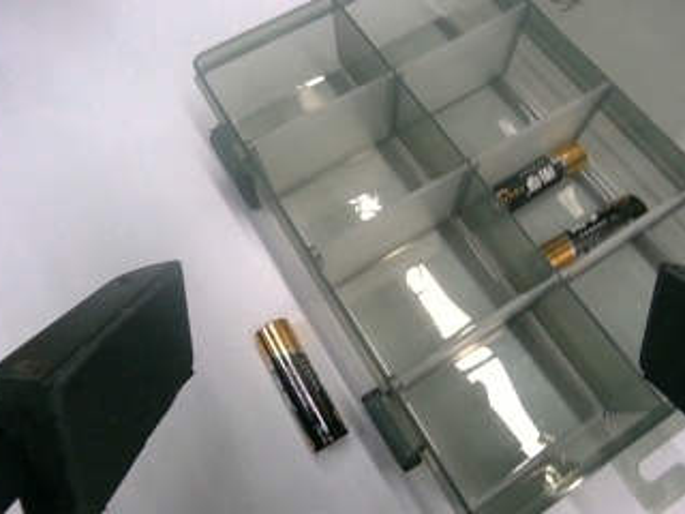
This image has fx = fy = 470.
### What's the distance from my viewpoint to the surface at (600, 176)? [m]
0.195 meters

### the surface at (514, 78) vs the surface at (476, 281), which is further away
the surface at (514, 78)

### Straight-line distance, the surface at (600, 176) to the surface at (476, 281)? [m]
0.074 meters

### Is the surface at (315, 127) located more distant from the camera compared to the surface at (272, 93)?
no

### please estimate depth for the surface at (431, 129)
[m]
0.172 meters

### What depth would a depth sensor at the camera report for the surface at (255, 99)? [m]
0.217 meters

